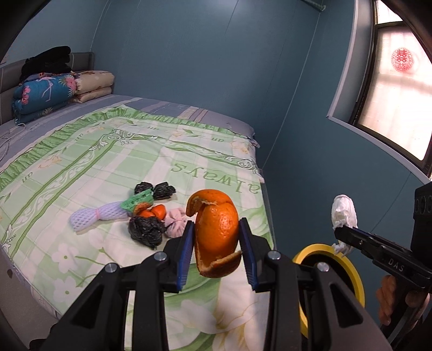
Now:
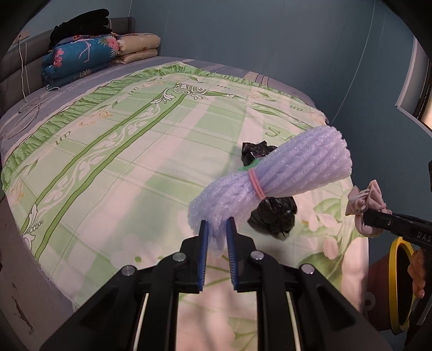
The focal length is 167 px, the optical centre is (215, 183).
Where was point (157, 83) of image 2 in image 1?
[99, 128]
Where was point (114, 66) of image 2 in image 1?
[71, 106]
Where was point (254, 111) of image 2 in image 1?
[167, 150]
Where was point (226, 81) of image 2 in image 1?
[157, 122]
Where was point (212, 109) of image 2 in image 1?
[133, 153]
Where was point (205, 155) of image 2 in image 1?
[115, 192]
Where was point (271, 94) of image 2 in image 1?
[195, 130]
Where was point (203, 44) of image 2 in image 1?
[150, 82]
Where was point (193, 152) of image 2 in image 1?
[107, 191]
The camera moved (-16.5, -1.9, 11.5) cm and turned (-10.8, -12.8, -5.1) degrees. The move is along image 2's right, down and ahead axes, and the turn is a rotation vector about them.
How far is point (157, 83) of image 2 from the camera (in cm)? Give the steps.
In image 1: (99, 128)
Lens distortion: too large to triangulate
Depth ≈ 62.9 cm
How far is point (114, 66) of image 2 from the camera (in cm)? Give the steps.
In image 1: (71, 106)
Lens distortion: too large to triangulate
Depth ≈ 94.8 cm
